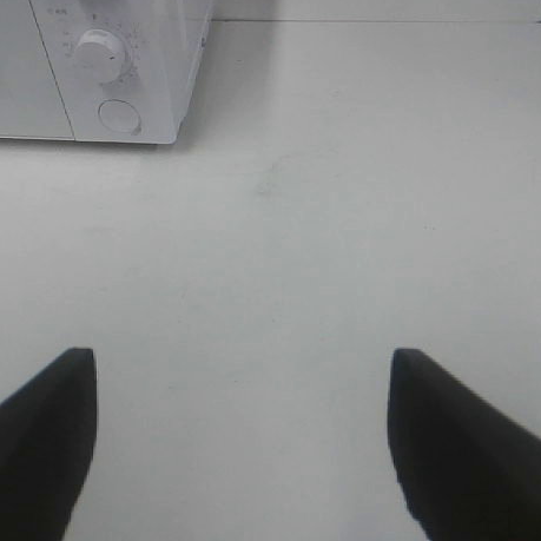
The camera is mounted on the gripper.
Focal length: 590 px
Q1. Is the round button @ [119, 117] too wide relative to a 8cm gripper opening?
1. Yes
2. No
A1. 2

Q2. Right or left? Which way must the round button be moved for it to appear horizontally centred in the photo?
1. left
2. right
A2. 2

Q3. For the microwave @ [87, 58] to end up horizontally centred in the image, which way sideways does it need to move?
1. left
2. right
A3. 2

